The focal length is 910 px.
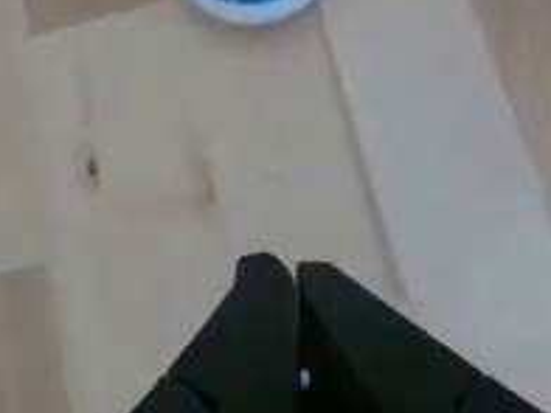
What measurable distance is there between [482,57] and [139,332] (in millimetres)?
126

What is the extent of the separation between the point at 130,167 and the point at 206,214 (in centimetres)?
2.8

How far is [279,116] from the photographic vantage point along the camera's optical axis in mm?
268

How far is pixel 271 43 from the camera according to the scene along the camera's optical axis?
0.275 m

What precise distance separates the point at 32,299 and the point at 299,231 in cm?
7.8

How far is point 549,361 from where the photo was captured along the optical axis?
242 mm

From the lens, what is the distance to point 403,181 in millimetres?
259

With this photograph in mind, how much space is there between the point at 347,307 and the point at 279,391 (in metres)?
0.021

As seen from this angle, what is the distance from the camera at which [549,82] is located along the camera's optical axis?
0.264 metres

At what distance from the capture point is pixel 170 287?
0.256 m

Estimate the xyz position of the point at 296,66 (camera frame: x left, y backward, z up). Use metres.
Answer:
(-0.006, -0.272, 0.042)

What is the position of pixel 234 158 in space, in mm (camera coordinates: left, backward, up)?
(12, -265, 14)

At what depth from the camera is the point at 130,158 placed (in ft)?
0.879

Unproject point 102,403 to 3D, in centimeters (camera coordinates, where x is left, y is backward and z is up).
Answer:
(4.7, -24.8, -5.3)

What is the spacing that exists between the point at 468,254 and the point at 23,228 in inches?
4.97

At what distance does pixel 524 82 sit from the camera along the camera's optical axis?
26.5cm

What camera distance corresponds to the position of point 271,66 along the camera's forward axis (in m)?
0.273

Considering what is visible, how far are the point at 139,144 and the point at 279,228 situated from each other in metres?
0.050
